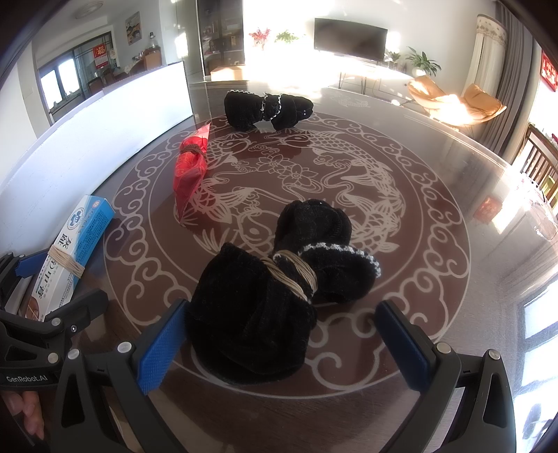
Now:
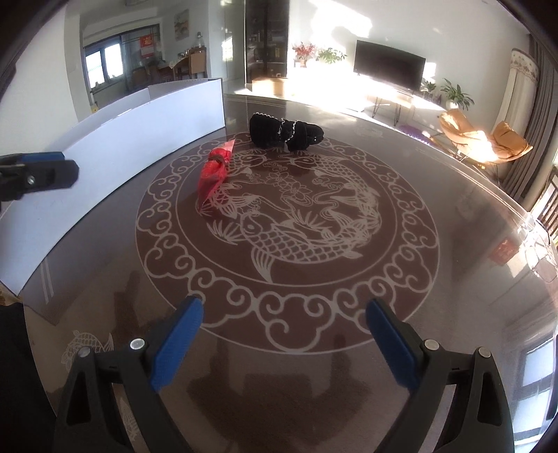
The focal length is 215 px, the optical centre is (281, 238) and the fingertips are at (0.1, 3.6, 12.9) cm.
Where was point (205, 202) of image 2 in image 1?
[186, 207]
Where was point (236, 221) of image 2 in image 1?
[233, 227]
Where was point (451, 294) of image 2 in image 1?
[487, 273]
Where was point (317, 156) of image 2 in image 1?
[309, 132]
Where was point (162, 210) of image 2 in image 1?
[133, 228]
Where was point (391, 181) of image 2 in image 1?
[396, 152]
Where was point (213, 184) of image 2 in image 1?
[193, 181]
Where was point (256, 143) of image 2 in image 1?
[235, 126]
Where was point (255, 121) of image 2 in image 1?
[231, 100]
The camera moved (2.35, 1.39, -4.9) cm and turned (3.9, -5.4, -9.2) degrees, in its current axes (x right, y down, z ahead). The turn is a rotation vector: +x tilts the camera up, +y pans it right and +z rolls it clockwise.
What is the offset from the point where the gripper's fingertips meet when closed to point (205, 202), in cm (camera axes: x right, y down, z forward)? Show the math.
In image 1: (186, 207)
Lens distortion: too large to triangulate
Depth by eye ≈ 20.3 cm
Right of the camera ≈ -7.6 cm
Down from the camera ≈ -3.6 cm
From the fingertips = (right, down, depth) − fingertips = (-7.6, -3.6, 20.3) − (0.1, 3.6, 12.9) = (-7.7, -7.2, 7.4) cm
Between the fingers? no
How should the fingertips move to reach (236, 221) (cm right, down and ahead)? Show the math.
In image 1: (233, 227)
Lens distortion: small
Corrected for the turn = (233, 227) rotated by (-3.9, 5.4, 9.2) degrees = (255, 236)
Shift in x = 255 − 236 = 19 px
Pixels from centre = 255 − 281 = -26 px
Depth = (focal length × move right − pixels from centre × move ahead) ÷ shift = (215 × 2.35 − (-26) × (-4.9)) ÷ 19 = (505.25 − 127.4) ÷ 19 = 377.85 ÷ 19 = 19.9 cm
Right of the camera = (x − centre x) × depth ÷ focal length = (236 − 281) × 19.9 ÷ 215 = -4.2 cm
Down from the camera = (y − centre y) × depth ÷ focal length = (221 − 238) × 19.9 ÷ 215 = -1.6 cm
From the fingertips = (right, down, depth) − fingertips = (-4.2, -1.6, 19.9) − (0.1, 3.6, 12.9) = (-4.3, -5.2, 7.0) cm
Between the fingers? no
